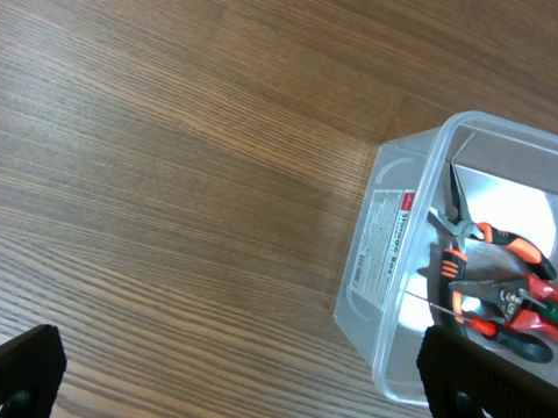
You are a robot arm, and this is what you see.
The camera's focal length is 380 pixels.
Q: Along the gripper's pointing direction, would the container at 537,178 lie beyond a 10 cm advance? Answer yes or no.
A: Yes.
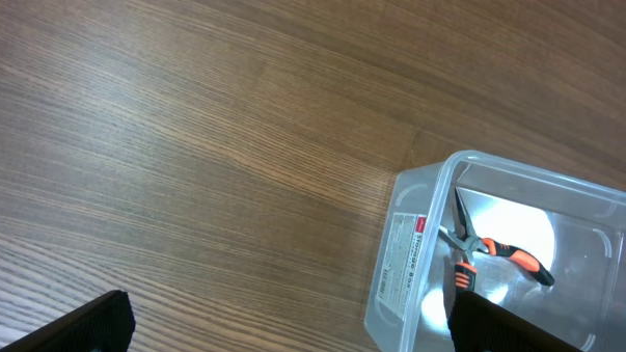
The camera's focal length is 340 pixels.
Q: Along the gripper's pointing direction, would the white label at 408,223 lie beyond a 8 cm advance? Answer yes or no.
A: Yes.
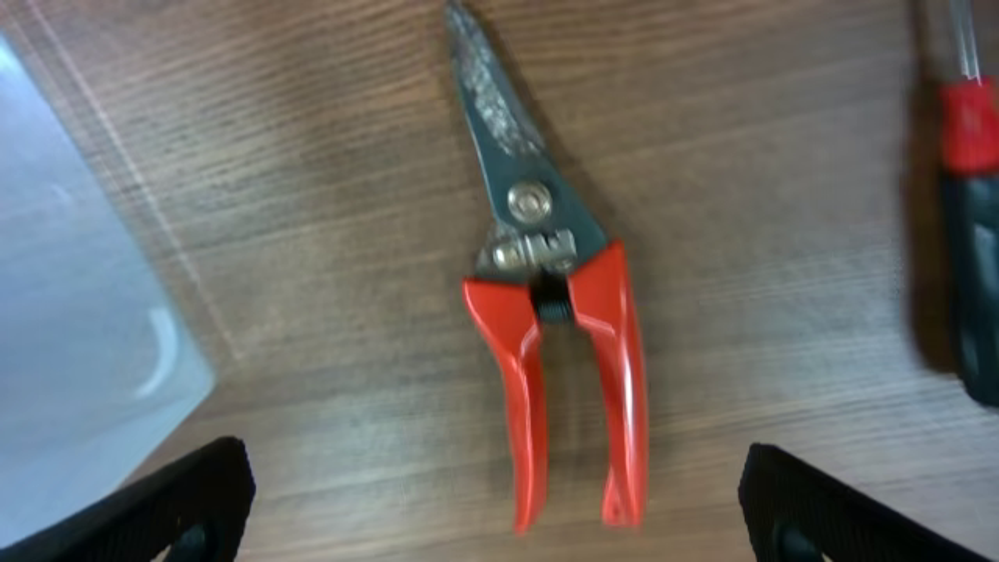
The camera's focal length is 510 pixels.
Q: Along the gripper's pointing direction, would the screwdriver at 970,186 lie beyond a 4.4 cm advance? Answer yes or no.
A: Yes.
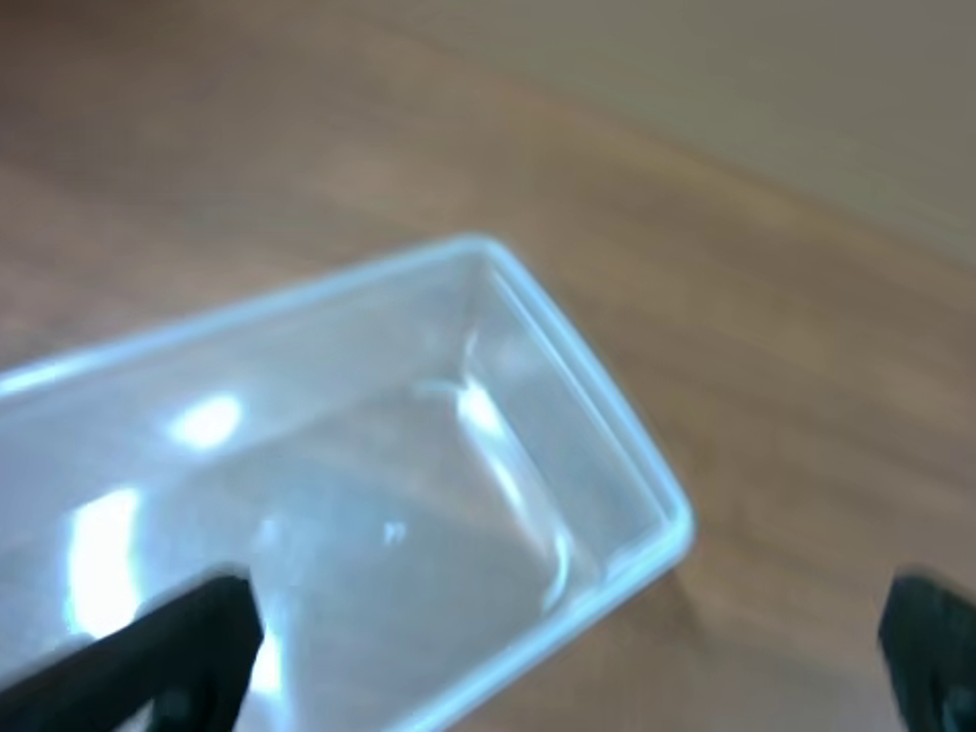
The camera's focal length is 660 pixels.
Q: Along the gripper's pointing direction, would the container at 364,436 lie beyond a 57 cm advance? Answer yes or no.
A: No.
